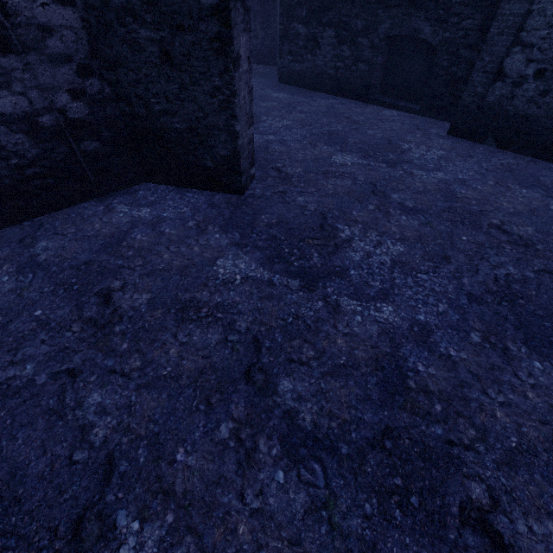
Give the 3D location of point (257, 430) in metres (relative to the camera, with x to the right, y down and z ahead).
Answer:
(-0.13, 1.06, 1.90)

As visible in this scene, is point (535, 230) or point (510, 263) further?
point (535, 230)

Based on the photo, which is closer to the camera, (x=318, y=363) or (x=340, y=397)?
(x=340, y=397)

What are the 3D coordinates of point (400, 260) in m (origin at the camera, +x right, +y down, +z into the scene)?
(1.41, -0.18, 3.13)

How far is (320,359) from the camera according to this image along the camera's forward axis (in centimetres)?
228

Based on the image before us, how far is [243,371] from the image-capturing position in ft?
7.23

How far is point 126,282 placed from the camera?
2.88m

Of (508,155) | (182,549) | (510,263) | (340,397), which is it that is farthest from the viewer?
(508,155)

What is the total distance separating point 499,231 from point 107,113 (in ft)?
17.3

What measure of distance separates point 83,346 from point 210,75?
3.09 meters

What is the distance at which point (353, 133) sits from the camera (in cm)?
600

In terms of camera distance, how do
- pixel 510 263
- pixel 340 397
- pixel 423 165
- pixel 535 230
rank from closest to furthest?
pixel 340 397, pixel 510 263, pixel 535 230, pixel 423 165

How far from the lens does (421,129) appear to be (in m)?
6.21

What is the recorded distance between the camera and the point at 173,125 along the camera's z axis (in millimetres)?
3631

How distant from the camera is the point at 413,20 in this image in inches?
238

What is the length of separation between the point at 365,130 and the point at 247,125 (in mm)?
3570

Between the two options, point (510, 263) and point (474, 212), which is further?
point (474, 212)

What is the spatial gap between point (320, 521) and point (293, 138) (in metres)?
5.98

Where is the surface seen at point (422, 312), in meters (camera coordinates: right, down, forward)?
(1.39, 0.34, 2.62)

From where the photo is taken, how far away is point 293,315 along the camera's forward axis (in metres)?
2.59

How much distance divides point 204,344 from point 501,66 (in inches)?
266

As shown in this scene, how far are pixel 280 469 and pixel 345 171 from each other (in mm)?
4368

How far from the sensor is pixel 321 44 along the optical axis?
25.3ft
